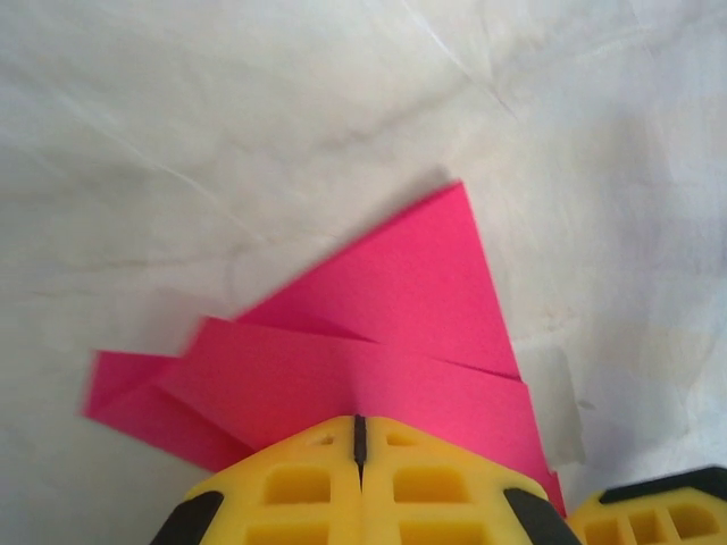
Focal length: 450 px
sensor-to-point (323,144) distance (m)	0.08
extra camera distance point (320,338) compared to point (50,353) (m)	0.02
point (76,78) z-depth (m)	0.06
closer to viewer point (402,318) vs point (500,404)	point (402,318)
